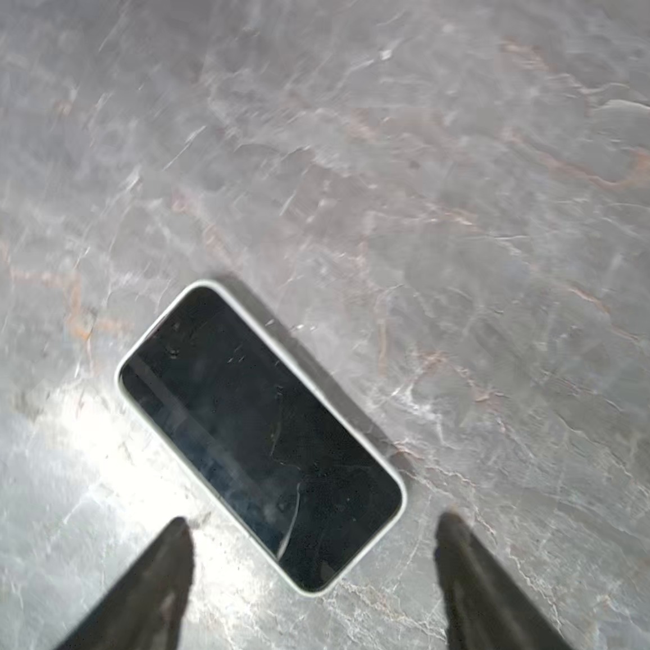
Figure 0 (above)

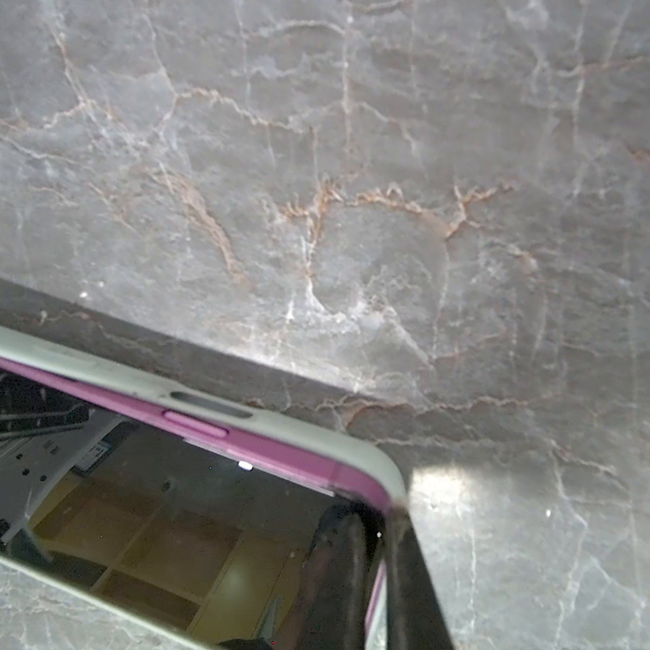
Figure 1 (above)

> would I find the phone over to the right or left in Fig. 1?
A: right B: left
B
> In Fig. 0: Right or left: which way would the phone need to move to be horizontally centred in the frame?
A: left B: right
B
